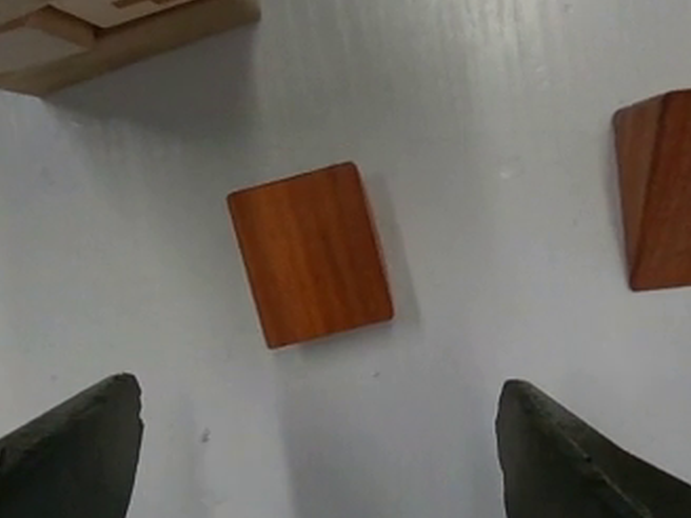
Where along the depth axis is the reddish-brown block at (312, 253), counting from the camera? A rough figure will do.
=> 182 mm
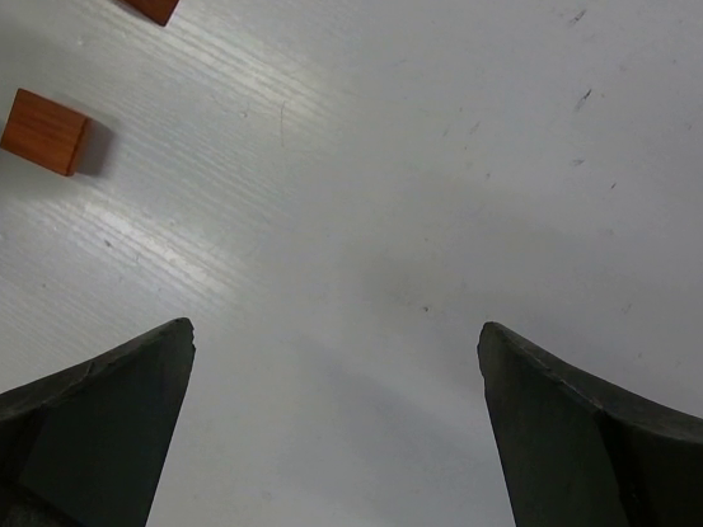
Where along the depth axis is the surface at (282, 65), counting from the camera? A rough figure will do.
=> 238 mm
